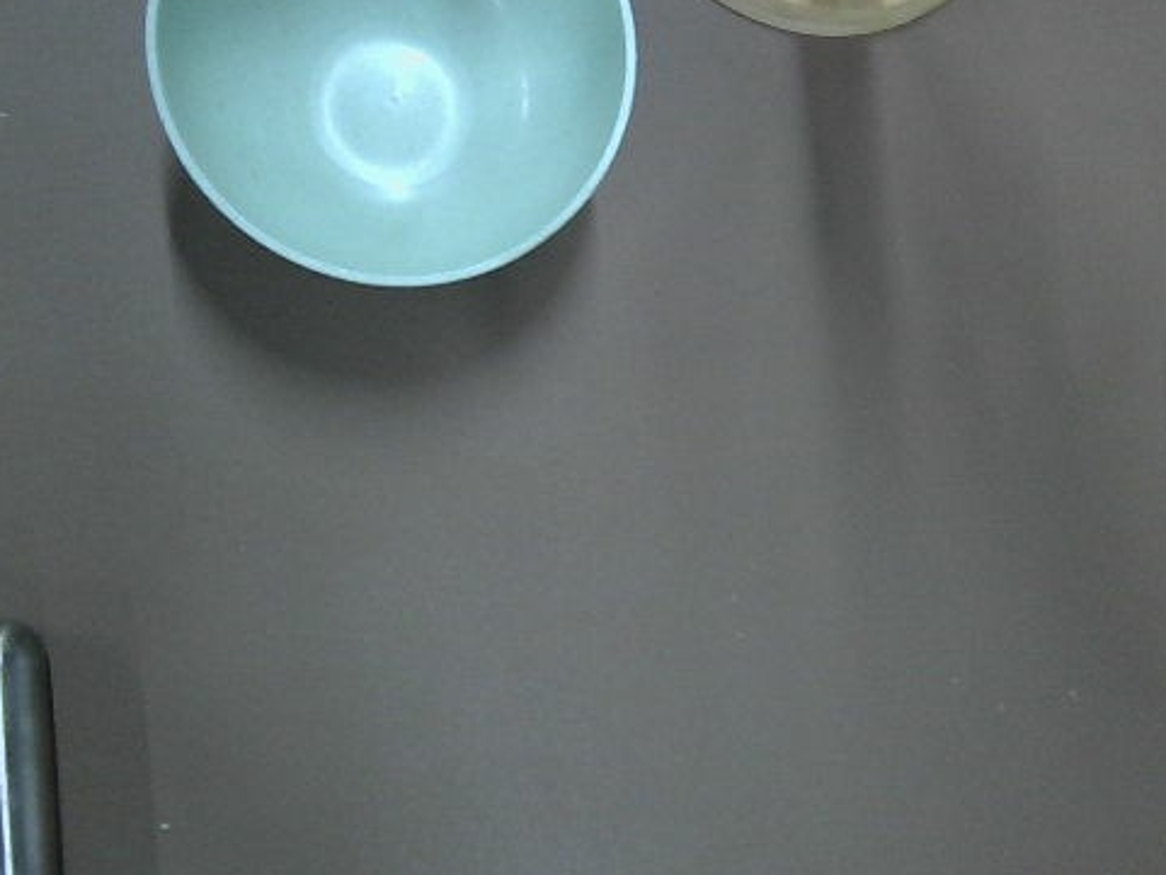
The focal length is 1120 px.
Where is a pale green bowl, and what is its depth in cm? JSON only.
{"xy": [391, 44], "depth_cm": 35.4}
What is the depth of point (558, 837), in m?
0.36
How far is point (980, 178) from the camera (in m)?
0.39
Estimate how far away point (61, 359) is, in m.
0.34
